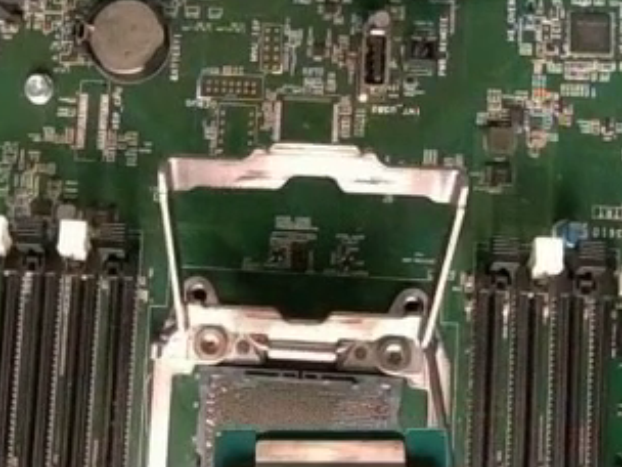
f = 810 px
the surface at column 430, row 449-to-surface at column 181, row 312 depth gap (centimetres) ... 3.6
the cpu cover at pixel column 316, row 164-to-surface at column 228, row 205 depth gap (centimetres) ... 5.8
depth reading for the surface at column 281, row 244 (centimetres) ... 21.2
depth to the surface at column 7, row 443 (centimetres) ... 20.6
